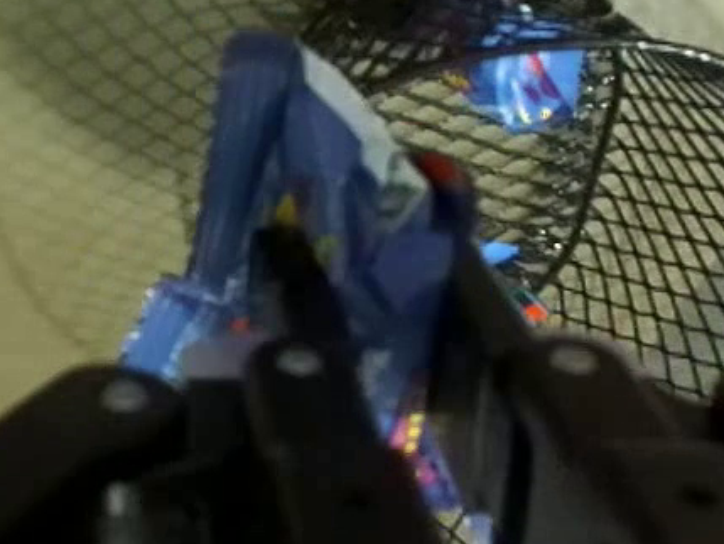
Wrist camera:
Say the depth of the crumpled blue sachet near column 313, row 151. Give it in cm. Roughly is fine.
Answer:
approx. 17 centimeters
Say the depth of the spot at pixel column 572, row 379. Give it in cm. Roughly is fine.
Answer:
approx. 13 centimeters
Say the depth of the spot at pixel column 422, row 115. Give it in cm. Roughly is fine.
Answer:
approx. 40 centimeters
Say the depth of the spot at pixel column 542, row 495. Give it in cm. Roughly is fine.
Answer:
approx. 13 centimeters
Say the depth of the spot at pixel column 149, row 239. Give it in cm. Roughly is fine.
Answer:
approx. 42 centimeters
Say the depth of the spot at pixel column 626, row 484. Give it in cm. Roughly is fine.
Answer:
approx. 11 centimeters
